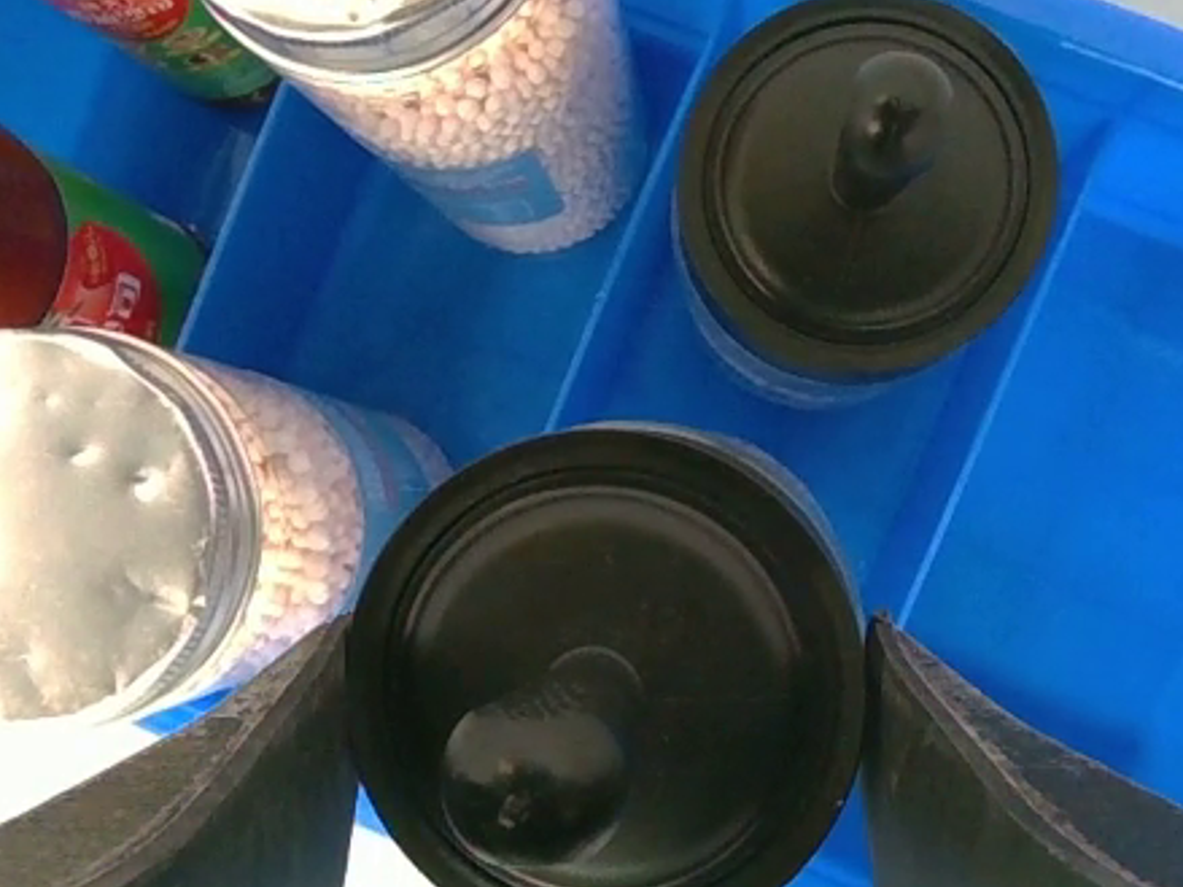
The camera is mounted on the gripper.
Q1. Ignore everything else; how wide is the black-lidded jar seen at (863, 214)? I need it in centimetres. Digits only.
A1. 6.1

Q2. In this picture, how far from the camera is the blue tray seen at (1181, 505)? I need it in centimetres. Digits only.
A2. 29.0

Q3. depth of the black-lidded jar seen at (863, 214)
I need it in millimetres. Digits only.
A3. 184

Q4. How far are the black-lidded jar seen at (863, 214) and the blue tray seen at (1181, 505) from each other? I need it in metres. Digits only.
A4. 0.154

